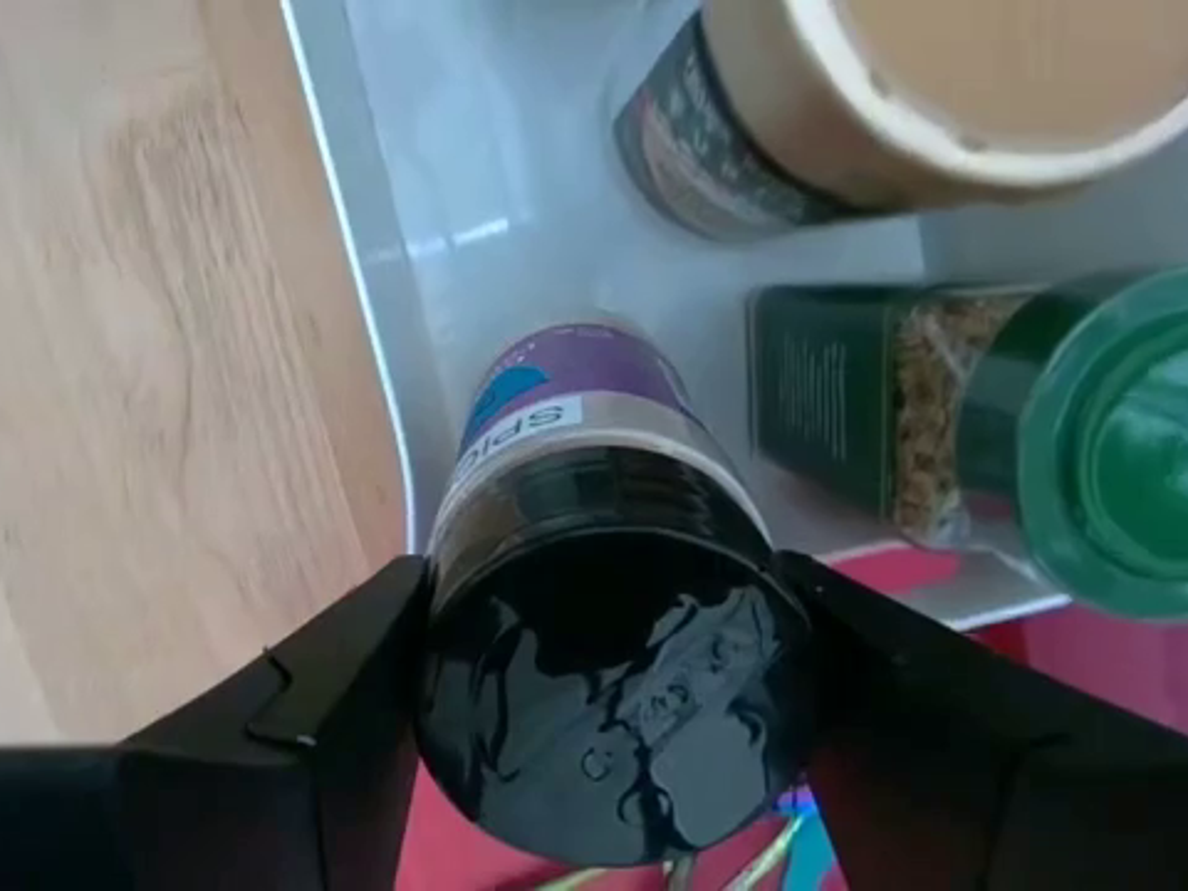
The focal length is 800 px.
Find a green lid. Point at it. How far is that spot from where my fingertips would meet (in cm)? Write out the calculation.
Where the fingertips would meet: pixel (595, 589), depth ≈ 10.9 cm
Green lid: pixel (1162, 397), depth ≈ 9.5 cm
Forward = object depth − fingertip depth = 9.5 − 10.9 = -1.4 cm
Right of the fingertips ≈ 6.7 cm
Down from the fingertips ≈ -2.5 cm
Total distance = √(forward² + right² + down²) = √((-1.4)² + 6.7² + (-2.5)²) = 7.3 cm
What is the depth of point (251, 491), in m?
0.205
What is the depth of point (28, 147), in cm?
18.8
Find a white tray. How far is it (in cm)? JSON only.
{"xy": [506, 238], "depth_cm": 19.4}
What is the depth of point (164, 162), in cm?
19.0
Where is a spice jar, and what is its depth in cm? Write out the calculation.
Location: (1063, 421)
Edge pixels: (1029, 288), (1029, 570)
Apparent size = 570 − 288 = 282 px
True size ≈ 3.7 cm
Depth = focal length × true size ÷ apparent size = 800 × 3.7 ÷ 282 = 10.5 cm
